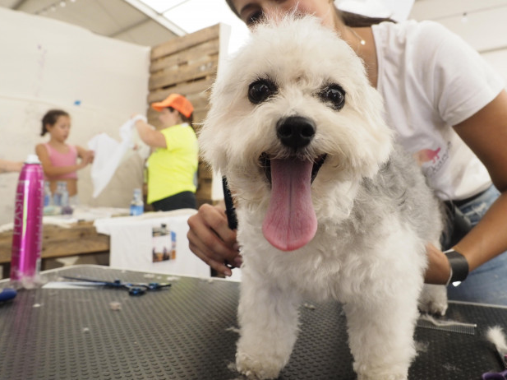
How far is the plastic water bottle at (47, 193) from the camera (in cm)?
304.2
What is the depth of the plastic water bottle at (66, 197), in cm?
312.7
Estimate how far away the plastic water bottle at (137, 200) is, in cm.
304.3
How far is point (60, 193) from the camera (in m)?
3.14
